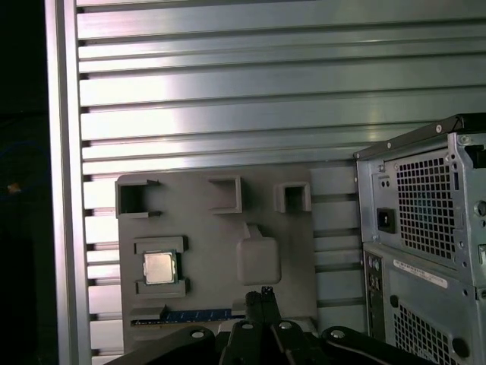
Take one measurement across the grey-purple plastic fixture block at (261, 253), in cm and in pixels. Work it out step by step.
Real size ≈ 2.8 cm
Endpoints: (237, 254), (279, 253)
Size in pixels = √((279 − 237)² + (254 − 253)²) = 42 px
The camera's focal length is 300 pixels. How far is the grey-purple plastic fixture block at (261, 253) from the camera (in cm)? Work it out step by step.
Distance = focal length × real size / size in pixels = 300 × 2.8 / 42 = 20.0 cm
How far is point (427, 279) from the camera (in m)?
0.22
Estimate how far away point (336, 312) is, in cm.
34.2
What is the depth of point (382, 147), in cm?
27.3
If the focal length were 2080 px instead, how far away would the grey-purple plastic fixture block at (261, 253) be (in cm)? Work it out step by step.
Distance = focal length × real size / size in pixels = 2080 × 2.8 / 42 = 138.7 cm
